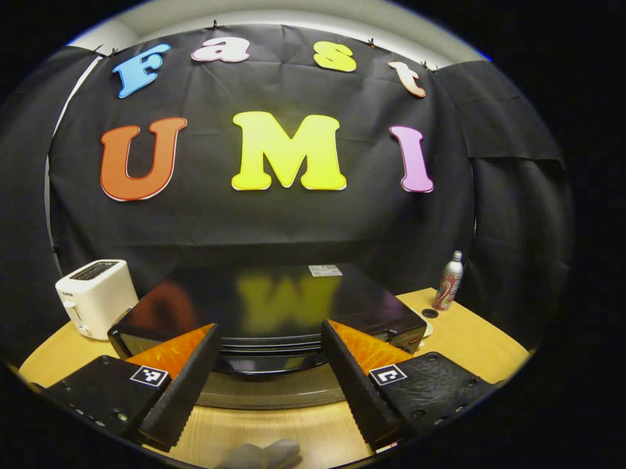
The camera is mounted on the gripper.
### Between the small black disc at x=429, y=312 and the spot at x=335, y=91, what's closest to the camera?
A: the spot at x=335, y=91
B: the small black disc at x=429, y=312
B: the small black disc at x=429, y=312

### How do the spray bottle at x=447, y=281 and the black electric oven at x=270, y=307 compare, which is closer to the camera?
A: the black electric oven
B: the spray bottle
A: the black electric oven

### how far the spot at x=322, y=301 from the black electric oven at x=270, y=307
A: 4.0 inches
B: 2.2 inches
B: 2.2 inches

### What's the distance to the spot at x=431, y=161 from the camera position?
A: 54.6 inches
B: 26.6 inches
B: 26.6 inches

### Between the spot at x=439, y=221 and the spot at x=322, y=301, which is nearer the lens?
A: the spot at x=439, y=221
B: the spot at x=322, y=301
B: the spot at x=322, y=301

### The spot at x=366, y=268 farther than the spot at x=225, y=204 by?
A: 2.4 inches
B: 3.5 inches
C: 5.2 inches
C: 5.2 inches

### How far off is the spot at x=244, y=140 from whoever took this picture?
A: 8.4 inches
B: 19.9 inches
C: 30.7 inches
D: 13.0 inches
B: 19.9 inches

### Not the pixel distance, the real one: how far is the spot at x=439, y=221 from the small black disc at x=429, y=312?
A: 26.0 inches
B: 16.8 inches
B: 16.8 inches

